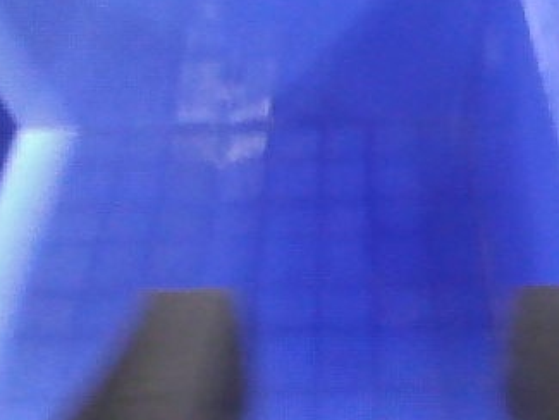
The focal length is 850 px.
[request] Is the point at x=67, y=210 nearer than 70 centimetres to the camera or not? Yes or no?
[reply] yes
[request] Is the point at x=301, y=193 nearer than 20 centimetres to the camera or not? Yes or no?
[reply] no
[request] Is the point at x=427, y=162 nearer than 40 centimetres to the camera or not? Yes or no?
[reply] no
[request] Is the point at x=190, y=112 nearer than 100 centimetres to the camera or not? Yes or no?
[reply] yes
[request] Is the point at x=122, y=257 nearer than 40 centimetres to the camera or not? Yes or no?
[reply] no
